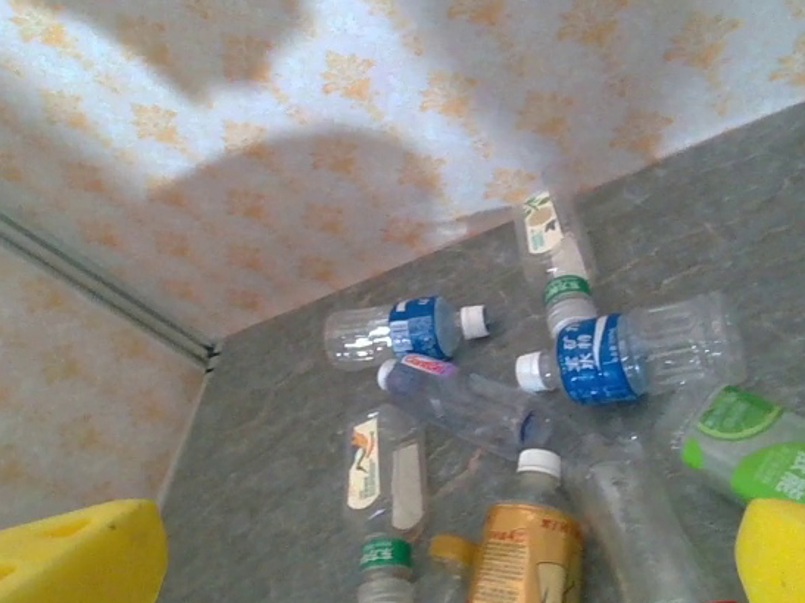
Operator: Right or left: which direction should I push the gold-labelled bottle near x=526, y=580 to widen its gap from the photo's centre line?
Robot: right
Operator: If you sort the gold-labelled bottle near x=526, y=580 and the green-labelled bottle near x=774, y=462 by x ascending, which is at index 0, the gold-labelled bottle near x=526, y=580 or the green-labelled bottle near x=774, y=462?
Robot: the gold-labelled bottle
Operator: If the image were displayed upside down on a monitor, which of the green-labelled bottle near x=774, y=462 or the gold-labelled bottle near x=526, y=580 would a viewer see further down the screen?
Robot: the green-labelled bottle
